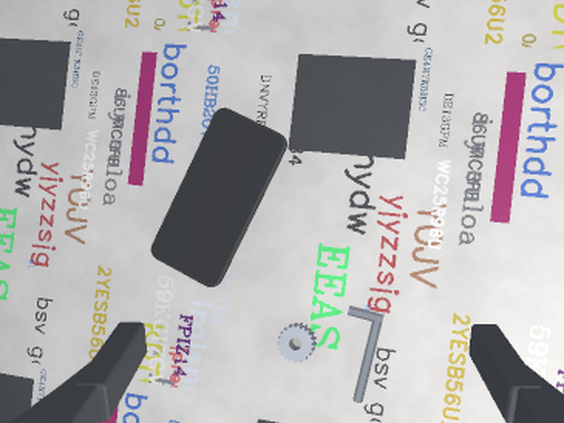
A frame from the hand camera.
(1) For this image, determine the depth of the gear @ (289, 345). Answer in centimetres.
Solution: 43.3 cm.
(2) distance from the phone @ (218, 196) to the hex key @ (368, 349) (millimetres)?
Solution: 181 mm.
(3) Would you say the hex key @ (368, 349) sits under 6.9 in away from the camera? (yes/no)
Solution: No.
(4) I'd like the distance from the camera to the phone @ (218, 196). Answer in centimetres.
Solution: 45.9 cm.
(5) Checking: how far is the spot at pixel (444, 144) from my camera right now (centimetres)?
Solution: 42.8 cm.
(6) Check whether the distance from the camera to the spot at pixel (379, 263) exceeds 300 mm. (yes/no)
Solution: Yes.
